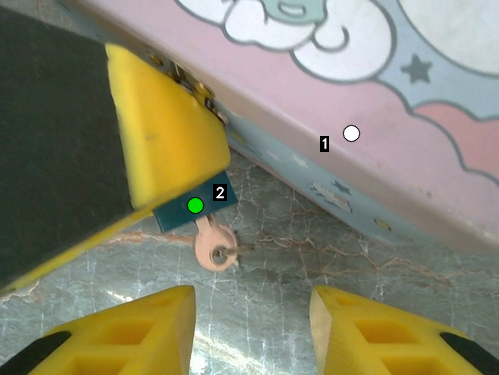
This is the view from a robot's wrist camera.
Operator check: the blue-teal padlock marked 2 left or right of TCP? Left
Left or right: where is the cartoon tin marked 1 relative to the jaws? Right
